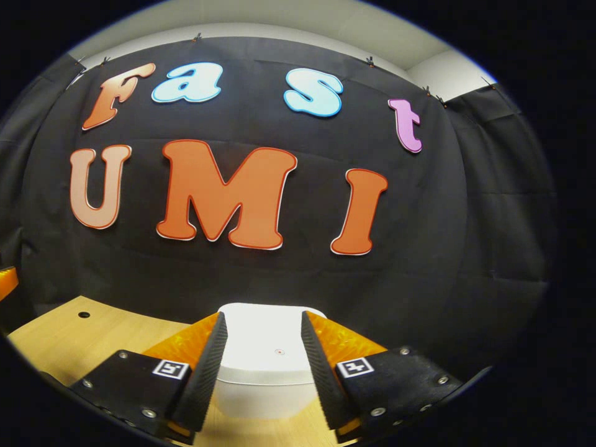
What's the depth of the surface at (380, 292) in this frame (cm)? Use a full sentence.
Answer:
The surface at (380, 292) appears at a camera distance of 63.2 centimeters.
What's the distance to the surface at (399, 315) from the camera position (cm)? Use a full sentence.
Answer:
The image puts the surface at (399, 315) at a depth of 61.5 centimeters.
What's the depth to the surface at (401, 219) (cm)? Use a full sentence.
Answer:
The surface at (401, 219) is at a depth of 58.9 centimeters.
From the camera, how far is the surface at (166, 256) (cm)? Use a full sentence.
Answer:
From the viewpoint of this photo, the surface at (166, 256) is 42.7 centimeters away.
